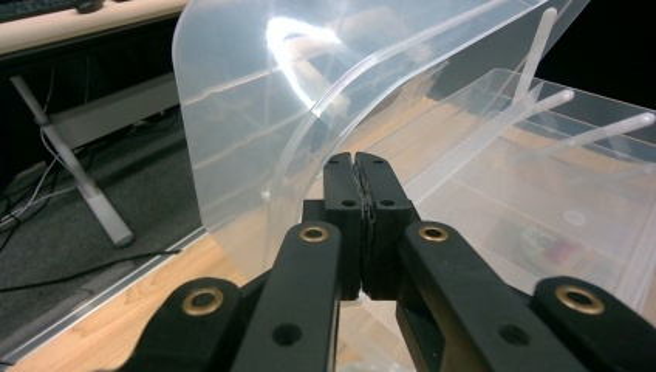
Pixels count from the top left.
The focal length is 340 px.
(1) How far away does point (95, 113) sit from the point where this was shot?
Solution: That's 4.5 feet.
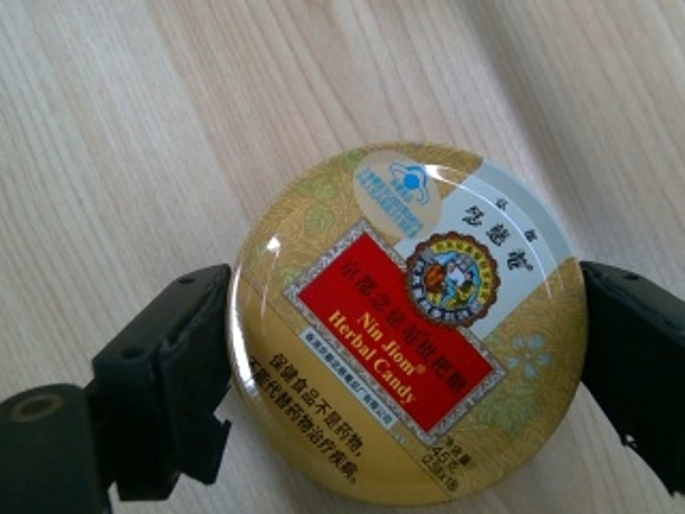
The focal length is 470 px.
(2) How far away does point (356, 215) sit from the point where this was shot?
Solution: That's 0.3 feet.
